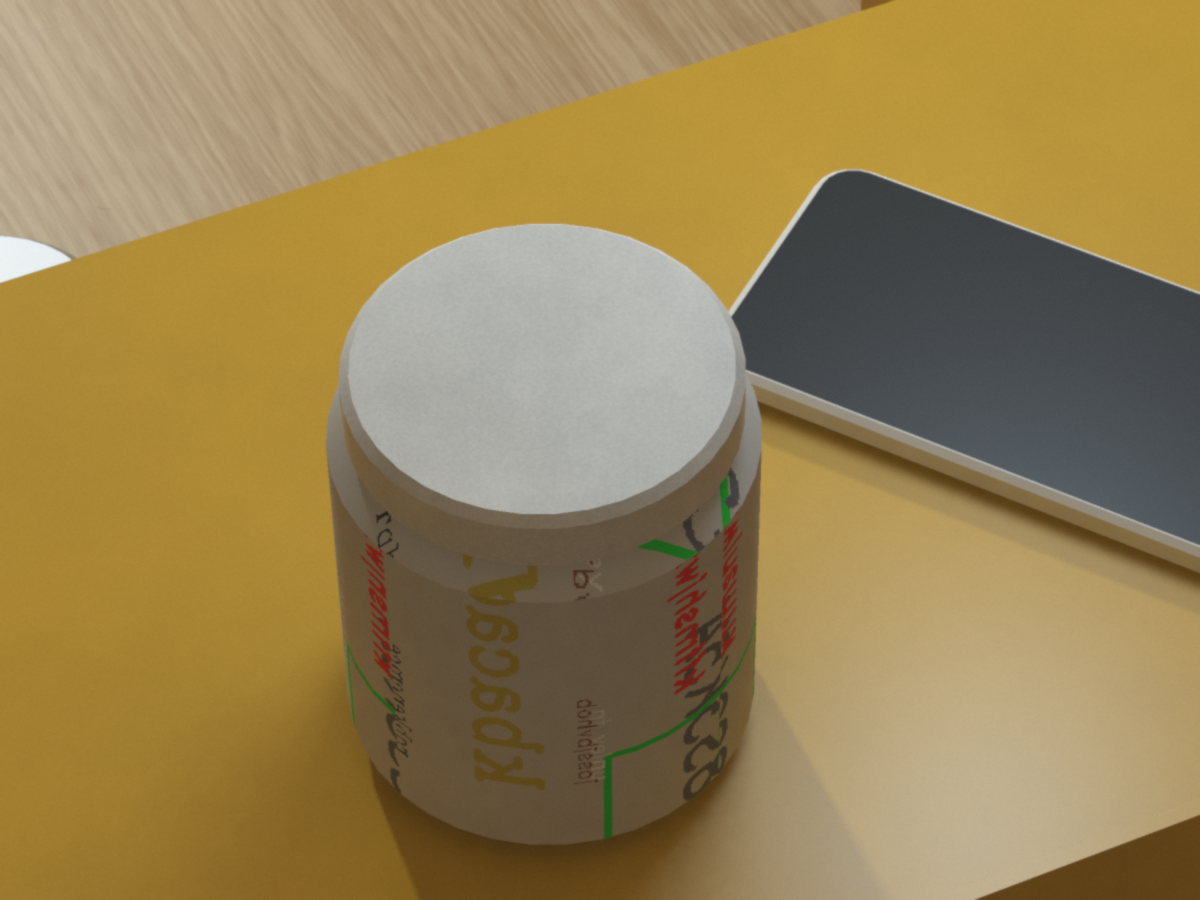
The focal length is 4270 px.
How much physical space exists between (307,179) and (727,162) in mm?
496

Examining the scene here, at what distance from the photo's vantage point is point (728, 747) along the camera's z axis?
0.888 metres

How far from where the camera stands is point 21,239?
1.425 meters

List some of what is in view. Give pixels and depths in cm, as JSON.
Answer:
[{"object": "jar", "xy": [546, 532], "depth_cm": 80.6}]

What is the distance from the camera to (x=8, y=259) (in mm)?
1419

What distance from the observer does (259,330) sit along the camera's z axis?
979 millimetres

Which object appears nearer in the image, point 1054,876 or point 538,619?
point 538,619

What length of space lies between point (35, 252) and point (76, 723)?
534 millimetres

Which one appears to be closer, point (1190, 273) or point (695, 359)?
point (695, 359)

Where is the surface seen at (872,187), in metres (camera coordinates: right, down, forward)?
(0.064, -0.061, 0.996)

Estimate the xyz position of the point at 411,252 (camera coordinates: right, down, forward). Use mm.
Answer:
(-44, -46, 995)

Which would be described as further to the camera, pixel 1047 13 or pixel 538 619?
pixel 1047 13

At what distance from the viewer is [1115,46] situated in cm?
103.7

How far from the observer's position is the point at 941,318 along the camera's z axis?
969mm

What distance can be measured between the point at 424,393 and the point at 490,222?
181 millimetres

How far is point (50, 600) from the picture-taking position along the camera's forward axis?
3.046 ft

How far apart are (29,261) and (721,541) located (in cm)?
63.0

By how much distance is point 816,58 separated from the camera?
1035 mm
